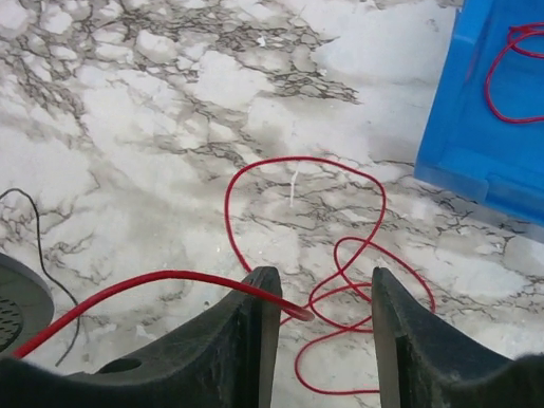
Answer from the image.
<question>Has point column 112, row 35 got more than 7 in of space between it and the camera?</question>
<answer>Yes</answer>
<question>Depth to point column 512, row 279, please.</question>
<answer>About 26 cm</answer>
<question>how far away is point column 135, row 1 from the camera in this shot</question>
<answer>About 39 cm</answer>
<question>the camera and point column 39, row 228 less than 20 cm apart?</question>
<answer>No</answer>
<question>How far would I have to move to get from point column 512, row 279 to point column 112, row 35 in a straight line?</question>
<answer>About 35 cm</answer>
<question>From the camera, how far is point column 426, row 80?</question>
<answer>About 31 cm</answer>
